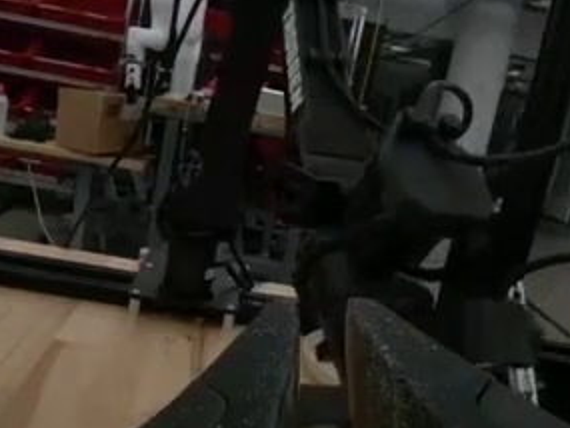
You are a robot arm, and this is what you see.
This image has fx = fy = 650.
Operator: Which one's nearer, the point at (233,99) or the point at (103,259)?
Robot: point at (233,99)
Operator: How far away does the point at (469,63) sit from the point where this was shot? Answer in centimeters.
Robot: 491.3
Operator: Work out how much farther the point at (483,53) lies from the camera than the point at (299,41) does. Answer in centimeters.
Robot: 442.0
Operator: i need the depth for the point at (13,31)
Answer in centimeters.
Robot: 337.8
Operator: How far into the scene is the point at (315,91), counting from the camera? Answer in centimeters.
Robot: 45.6
Operator: How long would a straight line from the point at (299,41) to the point at (483,53) be? Answer in centimeters.
Robot: 478.4
Operator: Determine the distance from the point at (469,63) to the point at (103,259). Answer in centimeters.
Robot: 455.8
